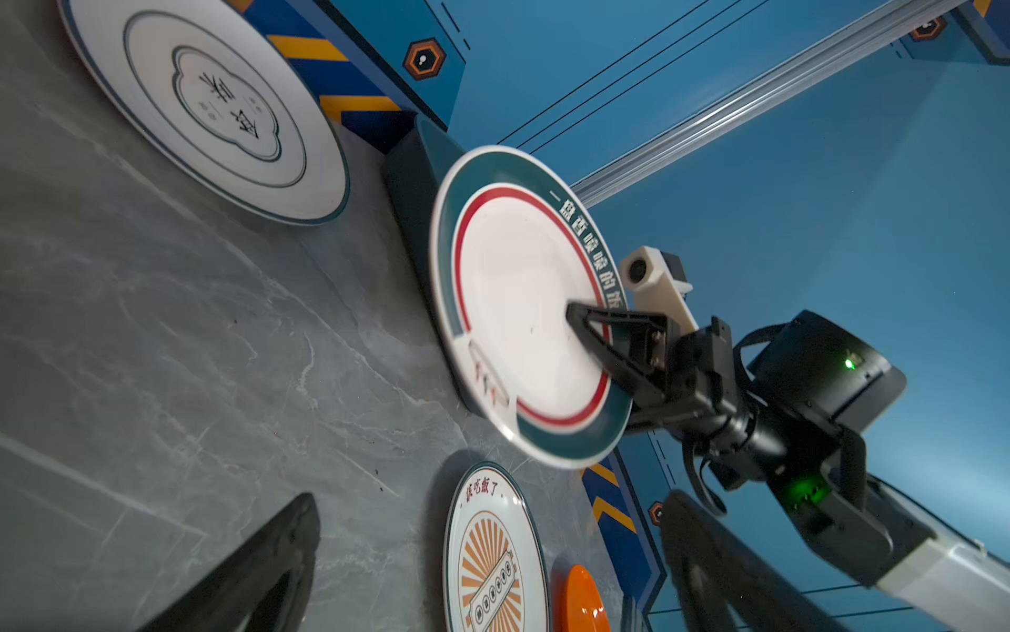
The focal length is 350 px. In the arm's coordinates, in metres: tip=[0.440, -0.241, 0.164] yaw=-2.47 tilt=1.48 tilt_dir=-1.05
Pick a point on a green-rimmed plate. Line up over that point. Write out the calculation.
Green-rimmed plate: pixel (521, 257)
Going straight down, the gripper lands at: (173, 607)
Error right in the picture ≈ 0.016 m
Error up in the picture ≈ 0.146 m
Picture right, in the arm's axes = (cos(yaw), sin(yaw)) = (cos(-2.47), sin(-2.47)) = (-0.783, -0.622)
Picture up, in the arm's axes = (-sin(yaw), cos(yaw)) = (0.622, -0.783)
Move = error right × picture right + error up × picture up = 0.016 × (-0.783, -0.622) + 0.146 × (0.622, -0.783) = (0.078, -0.124) m
Target = tip + move = (0.440, -0.241) + (0.078, -0.124) = (0.518, -0.365) m
Length of the move = √(0.078² + (-0.124)²) = 0.146 m
Lined up to begin with (within 0.02 m)? 0.146 ≥ 0.02, so no
